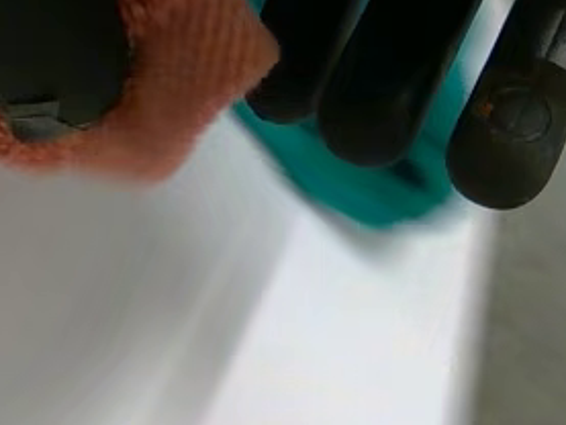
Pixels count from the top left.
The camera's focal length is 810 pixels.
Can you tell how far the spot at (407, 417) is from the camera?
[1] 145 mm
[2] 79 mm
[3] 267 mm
3

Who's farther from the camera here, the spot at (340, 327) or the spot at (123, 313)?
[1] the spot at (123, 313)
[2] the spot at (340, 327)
2

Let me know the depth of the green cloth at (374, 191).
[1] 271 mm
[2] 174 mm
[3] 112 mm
1

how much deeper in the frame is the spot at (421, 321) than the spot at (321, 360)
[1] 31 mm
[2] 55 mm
2

